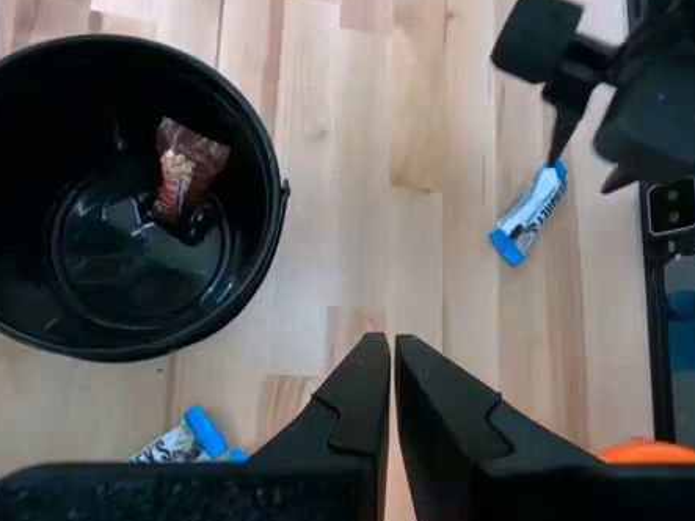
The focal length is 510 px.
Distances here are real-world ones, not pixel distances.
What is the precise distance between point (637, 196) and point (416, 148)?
207mm

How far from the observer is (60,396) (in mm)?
302

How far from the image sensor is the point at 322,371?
1.135ft

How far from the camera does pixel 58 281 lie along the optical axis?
0.31 metres

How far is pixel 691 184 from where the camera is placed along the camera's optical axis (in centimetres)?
39.6

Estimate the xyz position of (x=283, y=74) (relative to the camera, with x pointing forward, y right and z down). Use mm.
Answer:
(375, -47, -137)

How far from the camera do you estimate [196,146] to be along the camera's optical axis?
0.906 feet

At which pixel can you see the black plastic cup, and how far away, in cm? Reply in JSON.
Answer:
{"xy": [93, 192], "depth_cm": 32.5}

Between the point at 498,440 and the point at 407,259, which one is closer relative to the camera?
the point at 498,440

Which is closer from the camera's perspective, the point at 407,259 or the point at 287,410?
the point at 287,410

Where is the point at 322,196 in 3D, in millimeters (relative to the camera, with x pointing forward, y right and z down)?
(367, -18, -46)

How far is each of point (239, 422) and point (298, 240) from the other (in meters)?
0.13

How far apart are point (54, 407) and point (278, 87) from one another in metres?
0.26

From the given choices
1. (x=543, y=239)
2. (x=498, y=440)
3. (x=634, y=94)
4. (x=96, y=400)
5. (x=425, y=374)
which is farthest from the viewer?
(x=543, y=239)

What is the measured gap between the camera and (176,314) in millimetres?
325

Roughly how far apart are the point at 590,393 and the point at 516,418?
37.9cm

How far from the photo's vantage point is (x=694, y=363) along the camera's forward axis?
3.574 feet

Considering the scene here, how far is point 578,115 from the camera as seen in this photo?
31.3 centimetres
